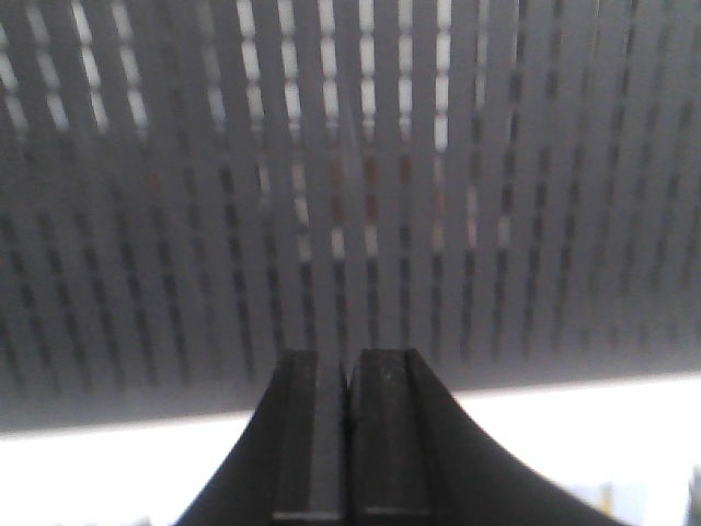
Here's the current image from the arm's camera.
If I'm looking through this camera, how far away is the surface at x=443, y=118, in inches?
9.5 inches.

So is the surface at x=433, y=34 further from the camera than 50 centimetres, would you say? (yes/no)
No.

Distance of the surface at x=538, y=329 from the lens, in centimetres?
28.1 centimetres.

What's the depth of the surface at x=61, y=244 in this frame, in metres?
0.247 metres.

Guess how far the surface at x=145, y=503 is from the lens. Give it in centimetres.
27.1 centimetres.

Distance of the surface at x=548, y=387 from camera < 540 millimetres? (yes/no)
Yes.

